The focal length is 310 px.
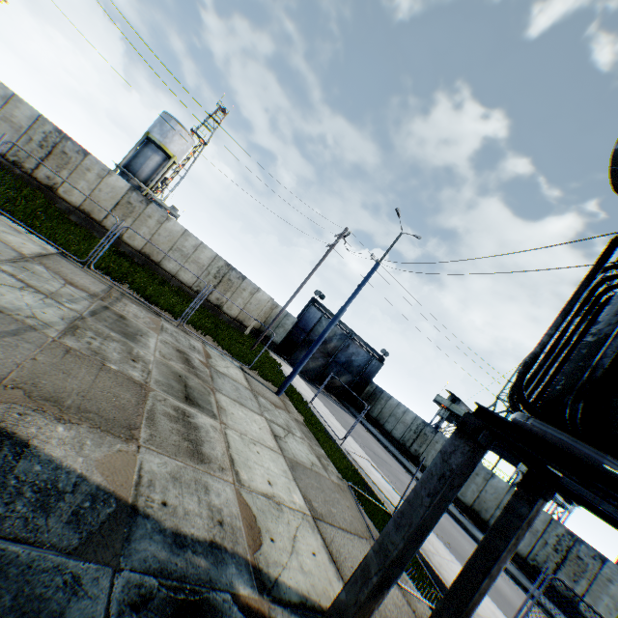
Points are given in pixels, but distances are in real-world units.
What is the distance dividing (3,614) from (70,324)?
18.8 feet

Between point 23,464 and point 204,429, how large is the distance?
3.62m

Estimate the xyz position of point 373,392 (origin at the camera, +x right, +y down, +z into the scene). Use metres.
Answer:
(6.79, 8.84, 32.69)

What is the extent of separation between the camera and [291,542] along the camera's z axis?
17.6 feet

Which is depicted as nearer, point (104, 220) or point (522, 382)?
point (522, 382)

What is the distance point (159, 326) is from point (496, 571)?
430 inches

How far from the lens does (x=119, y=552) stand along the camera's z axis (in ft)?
10.6

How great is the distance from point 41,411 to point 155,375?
333 centimetres

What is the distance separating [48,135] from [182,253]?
862 cm

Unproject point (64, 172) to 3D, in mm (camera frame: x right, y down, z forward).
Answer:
(-13257, -7400, 16734)

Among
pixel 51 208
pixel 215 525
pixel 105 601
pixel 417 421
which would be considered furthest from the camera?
pixel 417 421

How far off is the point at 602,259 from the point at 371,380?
99.2ft

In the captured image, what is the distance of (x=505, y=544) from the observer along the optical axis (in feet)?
15.2

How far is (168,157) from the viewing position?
111 ft

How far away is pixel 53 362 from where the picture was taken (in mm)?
5234

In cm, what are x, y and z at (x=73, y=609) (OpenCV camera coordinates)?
(-196, 251, 258)

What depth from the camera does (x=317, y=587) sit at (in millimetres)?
4809

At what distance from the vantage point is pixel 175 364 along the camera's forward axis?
8922mm

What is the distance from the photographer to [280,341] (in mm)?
27484

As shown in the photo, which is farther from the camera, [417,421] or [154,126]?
[154,126]

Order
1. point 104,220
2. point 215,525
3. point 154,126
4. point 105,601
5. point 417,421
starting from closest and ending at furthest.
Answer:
point 105,601
point 215,525
point 104,220
point 417,421
point 154,126

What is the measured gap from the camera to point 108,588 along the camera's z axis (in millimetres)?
2881

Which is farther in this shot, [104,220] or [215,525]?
[104,220]
